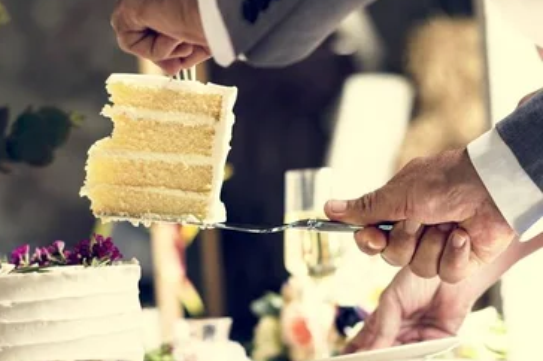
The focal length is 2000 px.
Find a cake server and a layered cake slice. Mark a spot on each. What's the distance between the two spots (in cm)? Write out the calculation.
Cake server: at (300, 227), depth: about 149.6 cm
Layered cake slice: at (161, 151), depth: about 152.9 cm
Offset across the image: about 11.8 cm
Depth offset = 152.9 - 149.6 = 3.3 cm
Straight-line distance = sqrt(offset across the image^2 + depth offset^2) = sqrt(11.8^2 + 3.3^2) = 12.3 cm
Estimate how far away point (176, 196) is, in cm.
150.8
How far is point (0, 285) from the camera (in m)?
1.336
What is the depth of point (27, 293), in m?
1.340
